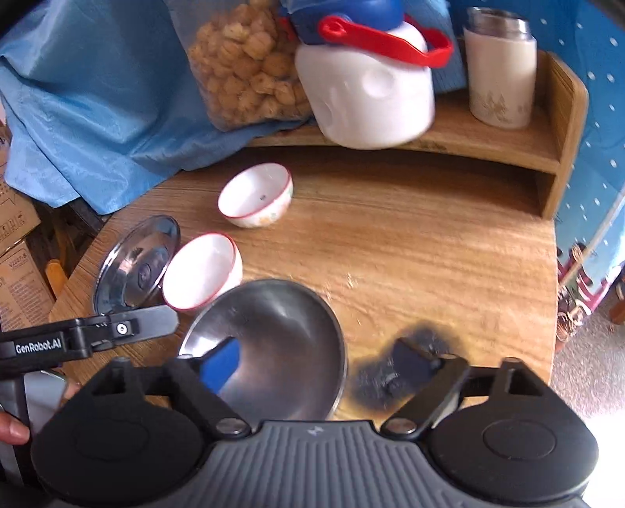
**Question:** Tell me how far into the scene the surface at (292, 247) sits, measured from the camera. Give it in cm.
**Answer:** 29.0 cm

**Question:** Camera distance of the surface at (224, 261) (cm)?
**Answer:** 27.4 cm

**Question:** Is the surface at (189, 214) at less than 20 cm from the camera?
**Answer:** no

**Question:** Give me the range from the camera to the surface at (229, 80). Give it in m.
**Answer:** 0.269 m

